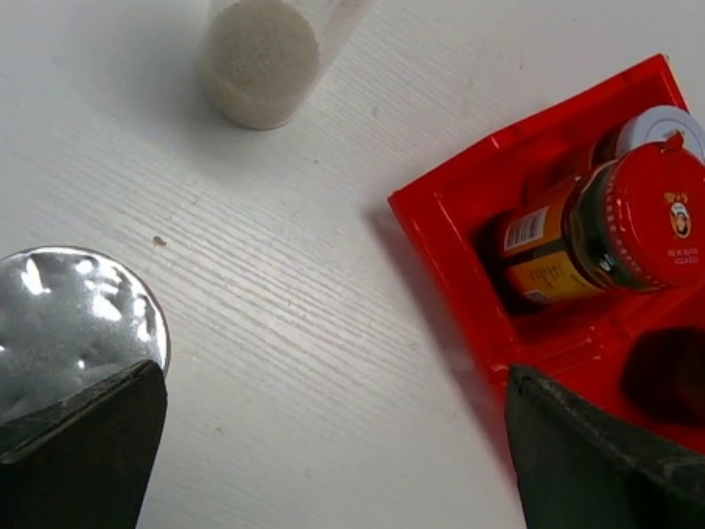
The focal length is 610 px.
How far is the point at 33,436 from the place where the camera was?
93 millimetres

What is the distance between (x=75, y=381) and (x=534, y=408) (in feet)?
0.39

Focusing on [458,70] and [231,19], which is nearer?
[231,19]

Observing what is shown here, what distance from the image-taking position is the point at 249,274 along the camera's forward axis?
0.34 metres

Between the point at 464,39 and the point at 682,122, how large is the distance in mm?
150

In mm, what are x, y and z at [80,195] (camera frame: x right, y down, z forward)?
(-138, -35, 312)

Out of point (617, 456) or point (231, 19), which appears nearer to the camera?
point (617, 456)

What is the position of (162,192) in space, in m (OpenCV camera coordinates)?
(-0.101, -0.038, 0.327)

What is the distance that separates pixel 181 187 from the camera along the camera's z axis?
332 millimetres

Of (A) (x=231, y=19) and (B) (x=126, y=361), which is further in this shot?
(A) (x=231, y=19)

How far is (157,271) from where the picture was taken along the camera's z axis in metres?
0.32

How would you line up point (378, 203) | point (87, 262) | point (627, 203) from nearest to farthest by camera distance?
point (87, 262) < point (627, 203) < point (378, 203)

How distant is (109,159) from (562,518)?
11.38 inches

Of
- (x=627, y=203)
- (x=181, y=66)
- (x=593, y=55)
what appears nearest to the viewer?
(x=627, y=203)

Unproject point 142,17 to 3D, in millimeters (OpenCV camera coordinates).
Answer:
(-114, -134, 341)

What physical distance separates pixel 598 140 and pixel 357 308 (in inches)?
6.57

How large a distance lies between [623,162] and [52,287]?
0.23 metres

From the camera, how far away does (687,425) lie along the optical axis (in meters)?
0.39

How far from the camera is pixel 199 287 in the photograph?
326mm

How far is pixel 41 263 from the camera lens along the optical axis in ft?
0.54

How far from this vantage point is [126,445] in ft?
0.41

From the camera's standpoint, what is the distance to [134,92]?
13.06 inches

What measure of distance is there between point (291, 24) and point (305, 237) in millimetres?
130
